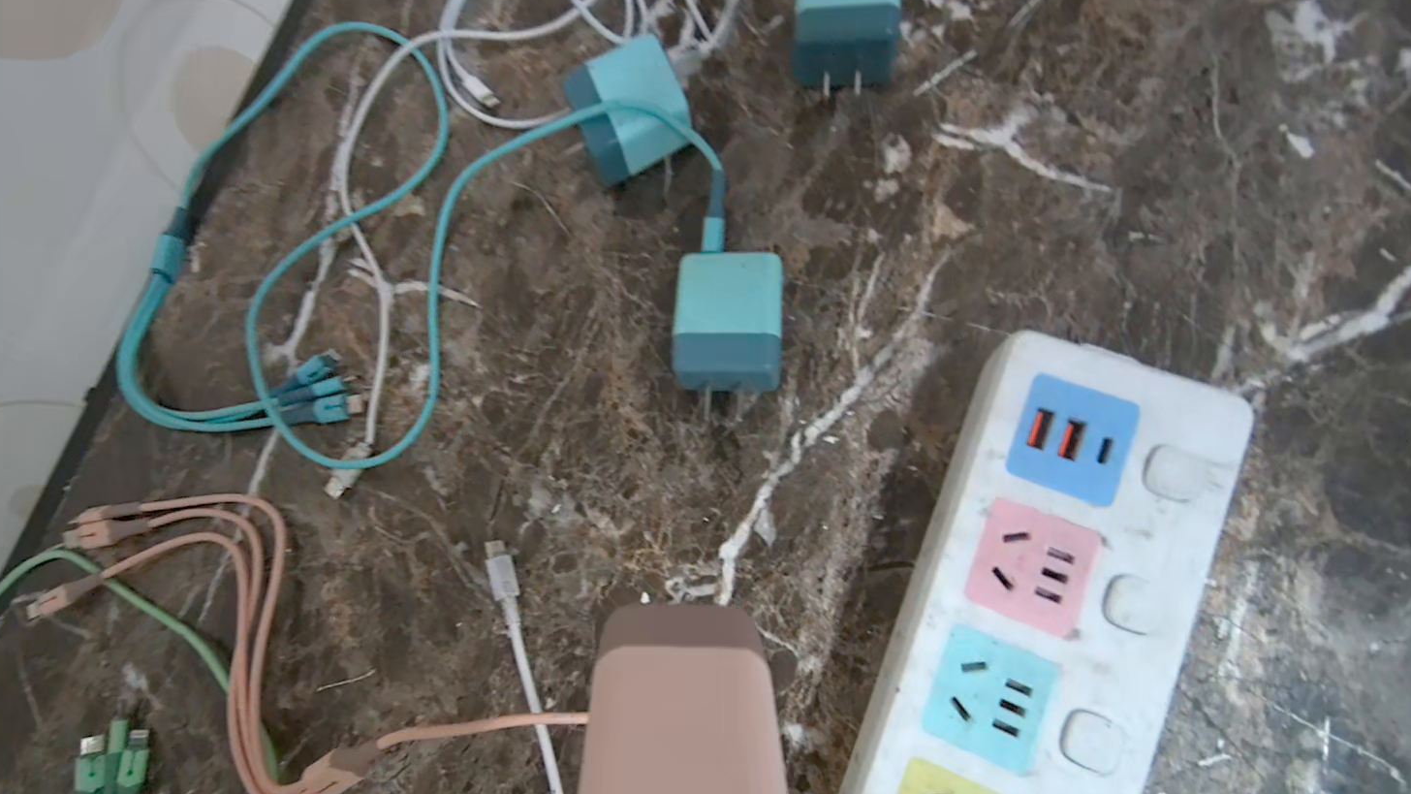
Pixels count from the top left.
Q1. Looking at the front of a transparency of this image, is the teal plug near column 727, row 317 on the right or left of the white power strip?
(A) left
(B) right
A1. (A)

Q2. If the camera pans steadily, which direction, right or left, makes the white power strip drop out of view soonest?
(A) right
(B) left
A2. (B)

Q3. Calling sorted(objects, key=lambda o: o.y) on pixel coordinates with y pointing down, which is last, the teal plug or the white power strip?
(A) the white power strip
(B) the teal plug
A3. (A)

